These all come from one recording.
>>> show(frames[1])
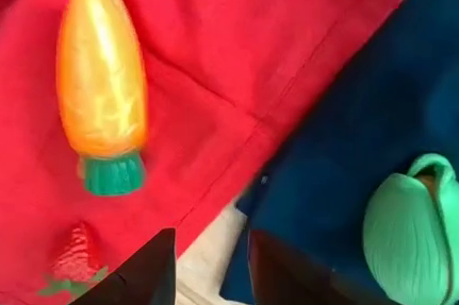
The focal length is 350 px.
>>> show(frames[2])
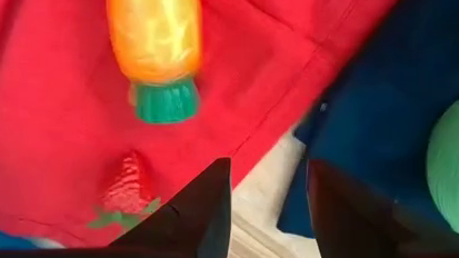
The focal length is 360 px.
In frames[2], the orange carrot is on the left.
